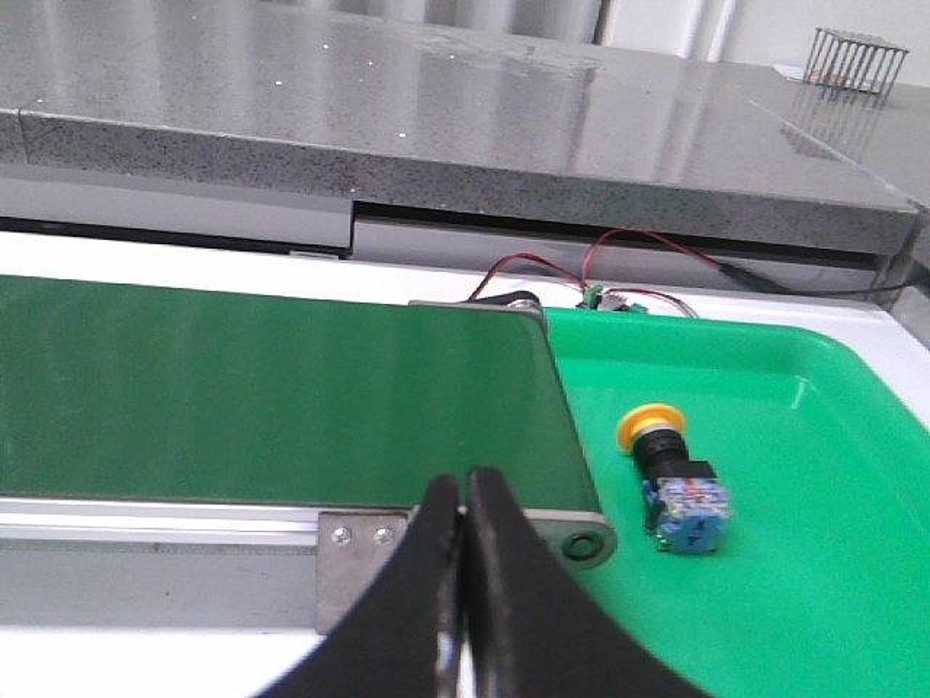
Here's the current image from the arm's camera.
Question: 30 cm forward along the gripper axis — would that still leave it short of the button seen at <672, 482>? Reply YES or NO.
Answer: NO

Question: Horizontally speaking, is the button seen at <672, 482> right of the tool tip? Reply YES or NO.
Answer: YES

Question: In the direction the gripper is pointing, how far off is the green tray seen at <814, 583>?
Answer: 18.4 cm

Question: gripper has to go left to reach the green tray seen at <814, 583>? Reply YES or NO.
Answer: NO

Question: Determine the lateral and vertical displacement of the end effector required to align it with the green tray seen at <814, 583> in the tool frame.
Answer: 16.5 cm right / 16.3 cm down

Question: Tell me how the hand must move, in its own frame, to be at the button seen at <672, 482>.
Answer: 9.9 cm right / 12.2 cm down / 20.8 cm forward

